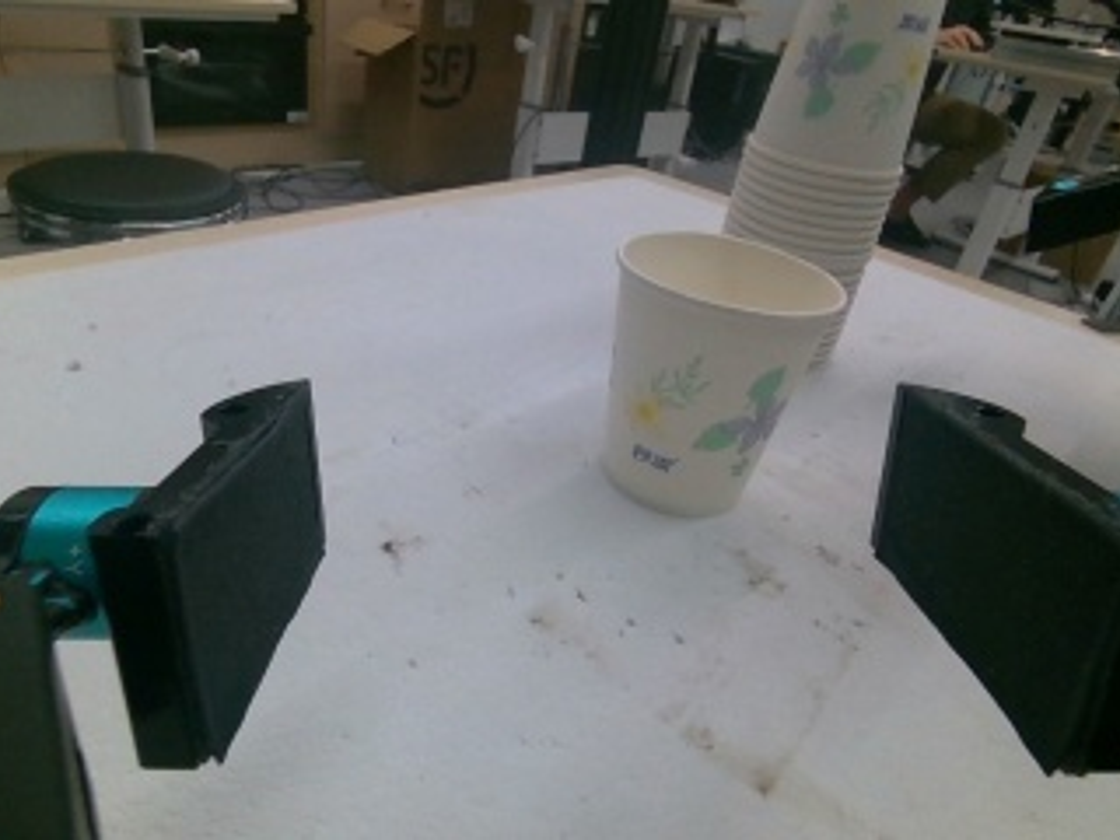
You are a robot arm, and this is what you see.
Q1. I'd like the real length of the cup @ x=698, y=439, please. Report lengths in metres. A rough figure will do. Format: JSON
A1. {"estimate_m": 0.1}

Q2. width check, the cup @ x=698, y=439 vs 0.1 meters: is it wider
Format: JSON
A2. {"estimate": false}

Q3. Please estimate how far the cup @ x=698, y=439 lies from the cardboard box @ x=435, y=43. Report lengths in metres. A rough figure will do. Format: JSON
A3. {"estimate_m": 2.5}

